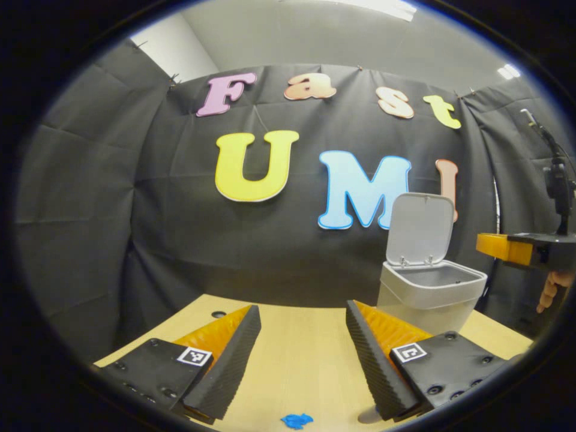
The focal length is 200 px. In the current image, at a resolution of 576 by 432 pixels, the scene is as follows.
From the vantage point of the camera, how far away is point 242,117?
743mm

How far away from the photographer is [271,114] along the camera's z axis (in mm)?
732

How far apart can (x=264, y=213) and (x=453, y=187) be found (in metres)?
0.877

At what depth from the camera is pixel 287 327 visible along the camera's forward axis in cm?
57.0

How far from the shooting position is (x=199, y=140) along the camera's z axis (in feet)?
2.470

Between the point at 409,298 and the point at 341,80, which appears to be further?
the point at 341,80

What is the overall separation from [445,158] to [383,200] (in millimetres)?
474

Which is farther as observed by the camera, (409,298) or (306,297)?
(306,297)

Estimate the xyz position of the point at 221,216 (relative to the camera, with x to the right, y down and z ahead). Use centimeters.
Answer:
(-27.0, 0.1, 74.0)

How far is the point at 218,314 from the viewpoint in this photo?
613 millimetres

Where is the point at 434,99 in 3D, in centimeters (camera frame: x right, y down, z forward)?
(81.8, -76.1, 64.3)

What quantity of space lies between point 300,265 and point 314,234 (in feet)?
0.494

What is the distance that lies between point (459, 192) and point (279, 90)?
1026mm

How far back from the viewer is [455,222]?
0.638 meters

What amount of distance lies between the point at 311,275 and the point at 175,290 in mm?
667

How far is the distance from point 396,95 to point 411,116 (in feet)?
0.518

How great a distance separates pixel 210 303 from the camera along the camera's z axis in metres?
0.688

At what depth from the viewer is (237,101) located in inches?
29.37

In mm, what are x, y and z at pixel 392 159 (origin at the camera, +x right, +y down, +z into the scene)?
(427, -265, 675)

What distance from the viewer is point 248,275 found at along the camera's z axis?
2.429 ft

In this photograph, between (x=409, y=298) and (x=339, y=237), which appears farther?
(x=339, y=237)
